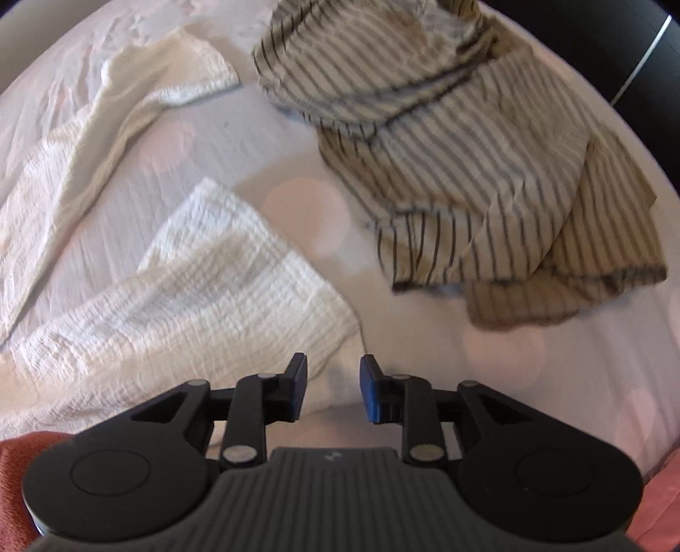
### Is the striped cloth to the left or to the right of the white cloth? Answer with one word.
Right

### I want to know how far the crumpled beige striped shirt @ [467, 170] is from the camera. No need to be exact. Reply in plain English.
Somewhere near 22 centimetres.

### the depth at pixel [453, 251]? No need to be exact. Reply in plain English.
It's 21 centimetres away.

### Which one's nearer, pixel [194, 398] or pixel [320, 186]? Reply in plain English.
Closer: pixel [194, 398]

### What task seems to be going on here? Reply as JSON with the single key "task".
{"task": "handling or tidying clothes or cloths on a sheet"}

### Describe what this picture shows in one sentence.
A black two-fingered gripper is held over a pale, dotted sheet on which lie a crumpled beige cloth with dark stripes and some white textured fabric, with bits of reddish and pink fabric at the lower edges.

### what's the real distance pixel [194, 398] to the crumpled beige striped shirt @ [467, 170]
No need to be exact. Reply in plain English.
I get 23 centimetres.

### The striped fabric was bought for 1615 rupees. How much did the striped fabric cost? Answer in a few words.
1615 rupees

